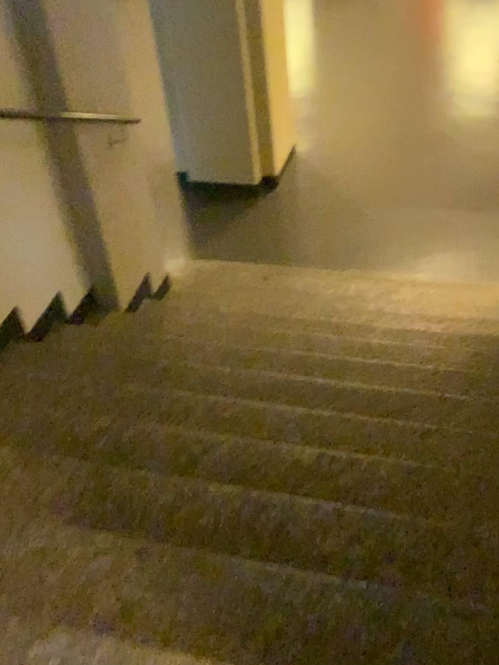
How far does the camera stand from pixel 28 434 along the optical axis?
2518 mm

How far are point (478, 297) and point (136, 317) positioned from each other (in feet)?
6.12

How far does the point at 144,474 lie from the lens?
7.51ft

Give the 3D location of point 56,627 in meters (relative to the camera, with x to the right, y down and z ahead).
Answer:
(-0.37, 0.56, 1.59)

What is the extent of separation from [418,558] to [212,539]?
1.53ft

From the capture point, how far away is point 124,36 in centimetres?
380

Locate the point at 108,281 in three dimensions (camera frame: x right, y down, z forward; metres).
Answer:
(-0.68, -0.25, 4.09)

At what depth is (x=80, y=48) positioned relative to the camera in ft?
11.5

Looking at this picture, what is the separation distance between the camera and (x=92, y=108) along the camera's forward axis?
12.0ft

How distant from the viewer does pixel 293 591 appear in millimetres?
1690

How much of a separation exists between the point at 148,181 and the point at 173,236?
522 millimetres

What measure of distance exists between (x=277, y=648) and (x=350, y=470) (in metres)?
0.85

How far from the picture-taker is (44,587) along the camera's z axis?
1708mm

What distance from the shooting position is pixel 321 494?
2199 millimetres

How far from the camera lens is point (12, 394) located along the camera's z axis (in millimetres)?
2838

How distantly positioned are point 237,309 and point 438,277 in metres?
1.45

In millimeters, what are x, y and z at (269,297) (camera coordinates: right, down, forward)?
(103, -181, 4420)
